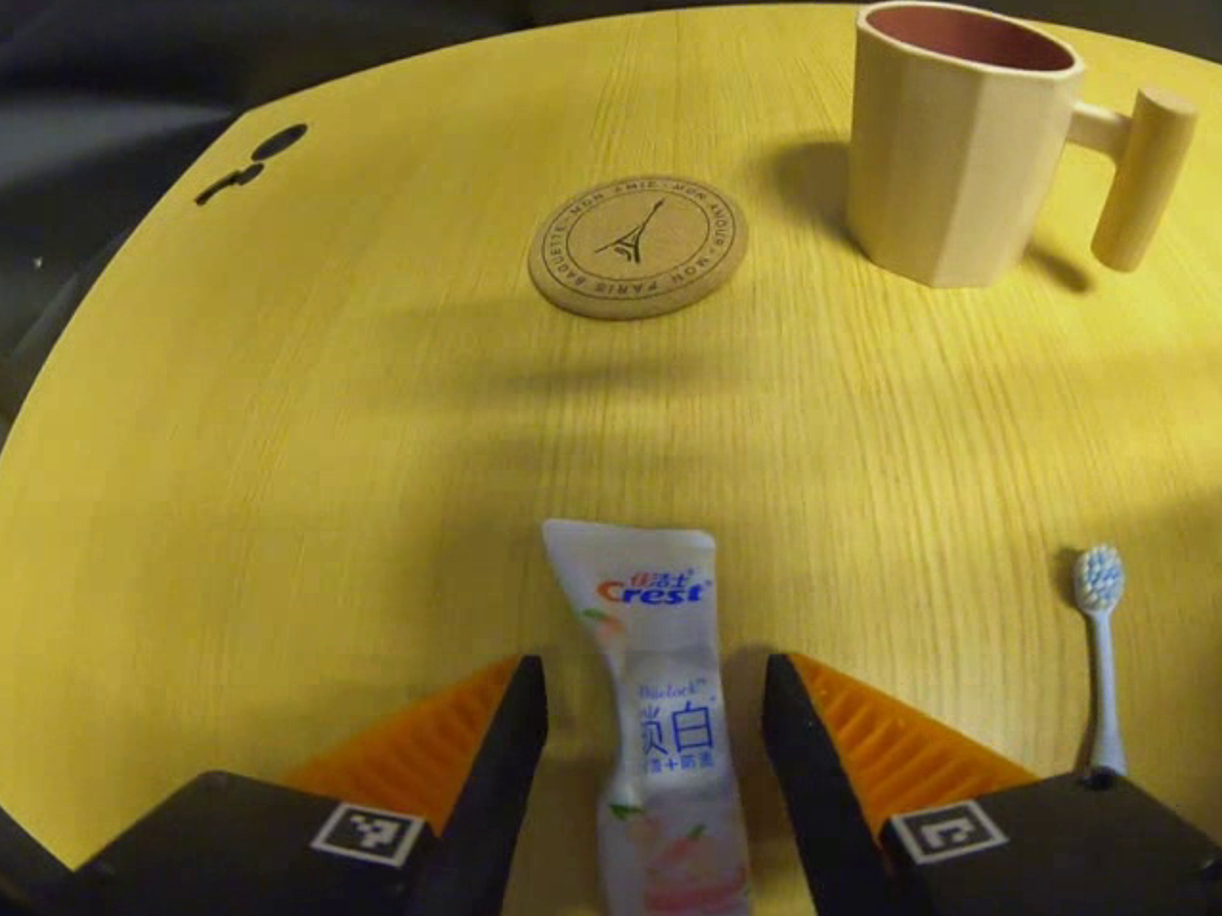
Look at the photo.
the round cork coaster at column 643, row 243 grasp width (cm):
8.9
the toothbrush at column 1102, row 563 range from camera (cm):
14.1
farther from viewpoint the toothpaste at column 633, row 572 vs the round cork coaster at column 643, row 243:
round cork coaster
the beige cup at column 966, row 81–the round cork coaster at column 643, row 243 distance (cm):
14.6
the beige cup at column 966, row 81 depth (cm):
13.6
